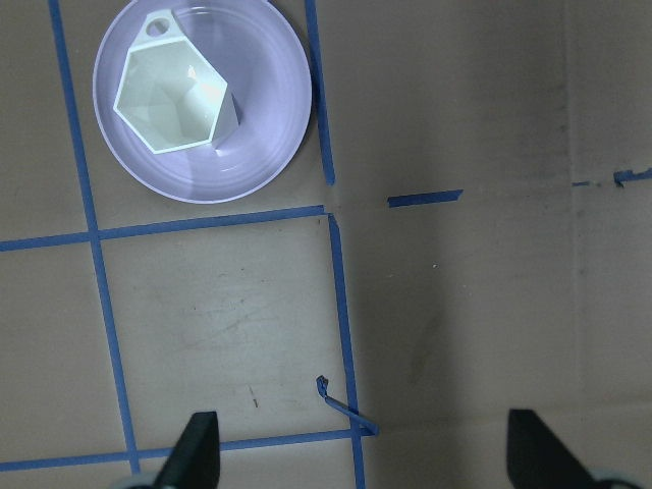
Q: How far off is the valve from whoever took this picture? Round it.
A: This photo doesn't show any valve.
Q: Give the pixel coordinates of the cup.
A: (172, 96)
